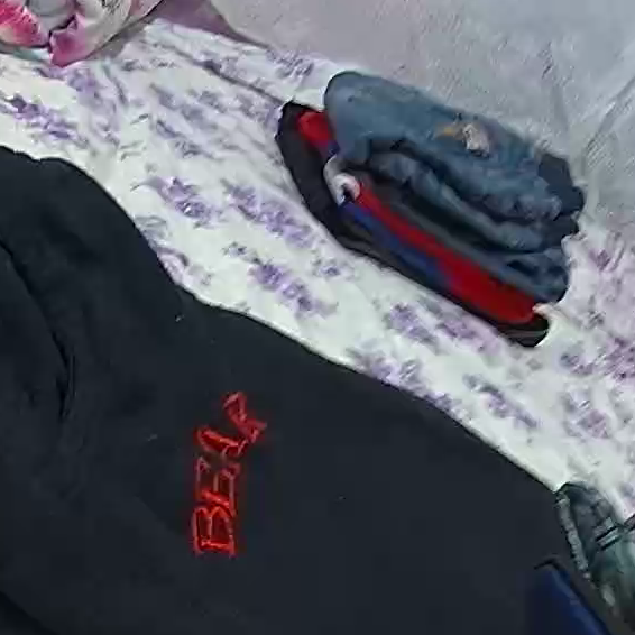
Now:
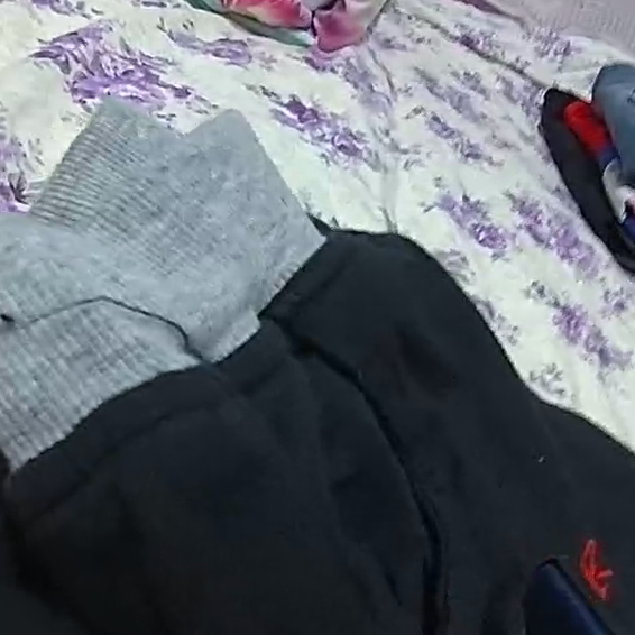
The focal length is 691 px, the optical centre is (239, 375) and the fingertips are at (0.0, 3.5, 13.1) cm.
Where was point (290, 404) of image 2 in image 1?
out of view
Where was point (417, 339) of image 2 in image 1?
[57, 217]
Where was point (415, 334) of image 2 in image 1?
[55, 213]
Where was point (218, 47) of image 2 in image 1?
out of view
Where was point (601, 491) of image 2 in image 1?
[257, 365]
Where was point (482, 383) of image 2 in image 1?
[129, 267]
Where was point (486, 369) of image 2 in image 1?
[130, 256]
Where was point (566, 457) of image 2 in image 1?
[206, 322]
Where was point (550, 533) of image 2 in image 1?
[189, 377]
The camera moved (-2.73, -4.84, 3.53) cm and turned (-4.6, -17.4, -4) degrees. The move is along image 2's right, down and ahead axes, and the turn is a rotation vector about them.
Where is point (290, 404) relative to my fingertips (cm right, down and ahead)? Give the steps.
Match in image 1: out of view, so can't triangulate
Depth by eye ~ 10.9 cm
Right of the camera = (x - centre x) * depth / focal length = (290 - 239) * 10.9 / 691 = 0.8 cm
Down from the camera = (y - centre y) * depth / focal length = (404 - 375) * 10.9 / 691 = 0.5 cm
From the fingertips = (right, down, depth) - fingertips = (0.8, 0.5, 10.9) - (0.0, 3.5, 13.1) = (0.8, -3.0, -2.2) cm
If I closed now, would that point be between the fingertips? no
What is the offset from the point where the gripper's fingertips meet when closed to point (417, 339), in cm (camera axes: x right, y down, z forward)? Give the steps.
Match in image 1: (57, 217)
Lens distortion: small
Corrected for the turn = (57, 217) rotated by (4.6, 17.4, 4) degrees = (282, 158)
Parallax in y = 158 - 339 = -181 px
Pixels from centre = 158 - 375 = -217 px
Depth = (focal length * move down - pixels from centre * move ahead) / parallax = (691 * (-4.84) - (-217) * 3.53) / (-181) = (-3344.44 - (-766.01)) / (-181) = -2578.43 / (-181) = 14.2 cm
Right of the camera ~ 3.8 cm
Down from the camera ~ -0.8 cm
From the fingertips = (right, down, depth) - fingertips = (3.8, -0.8, 14.2) - (0.0, 3.5, 13.1) = (3.8, -4.3, 1.1) cm
If I closed now, would that point be between the fingertips? no
